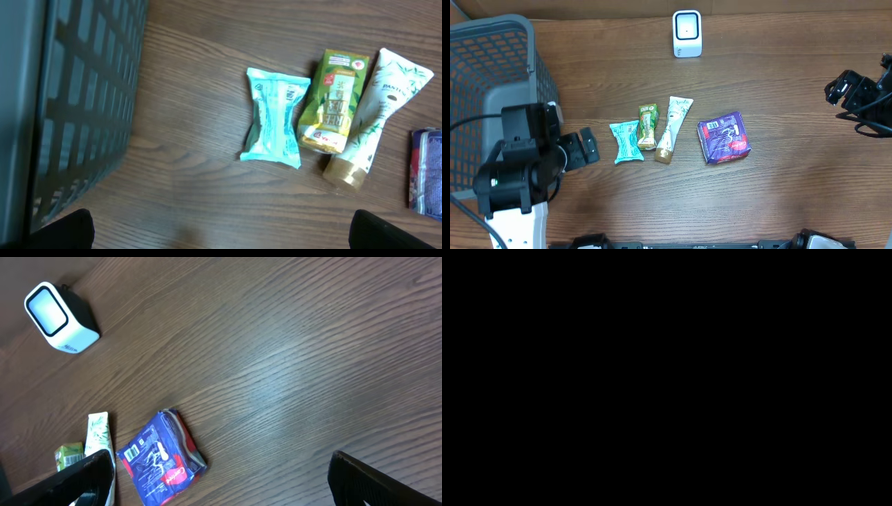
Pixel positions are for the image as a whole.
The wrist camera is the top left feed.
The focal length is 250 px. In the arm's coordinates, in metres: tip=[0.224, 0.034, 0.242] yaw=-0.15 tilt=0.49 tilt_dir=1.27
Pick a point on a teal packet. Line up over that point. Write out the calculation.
Teal packet: pixel (276, 117)
Spot straight below the gripper: (201, 165)
Gap right in the image ≈ 0.098 m
Gap up in the image ≈ 0.066 m
Image right, in the arm's axes = (cos(yaw), sin(yaw)) = (cos(-0.15), sin(-0.15)) = (0.989, -0.149)
Image up, in the arm's axes = (-sin(yaw), cos(yaw)) = (0.149, 0.989)
Move = gap right × image right + gap up × image up = 0.098 × (0.989, -0.149) + 0.066 × (0.149, 0.989) = (0.107, 0.051) m
Target = tip + move = (0.224, 0.034) + (0.107, 0.051) = (0.331, 0.085) m
Distance to move = √(0.107² + 0.051²) = 0.119 m
Already lined up (within 0.02 m)? 0.119 ≥ 0.02, so no
